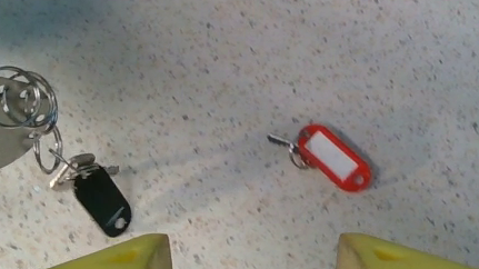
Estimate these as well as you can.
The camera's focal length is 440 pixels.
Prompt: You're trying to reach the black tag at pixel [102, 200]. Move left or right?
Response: left

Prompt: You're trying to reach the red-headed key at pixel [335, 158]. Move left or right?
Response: right

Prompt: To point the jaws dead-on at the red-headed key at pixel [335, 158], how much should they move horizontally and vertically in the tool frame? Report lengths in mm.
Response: right: 49, then down: 74

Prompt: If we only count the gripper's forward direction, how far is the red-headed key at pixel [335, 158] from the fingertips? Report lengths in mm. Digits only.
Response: 143

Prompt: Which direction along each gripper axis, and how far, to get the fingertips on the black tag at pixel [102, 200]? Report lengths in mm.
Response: left: 83, then down: 90, then forward: 125

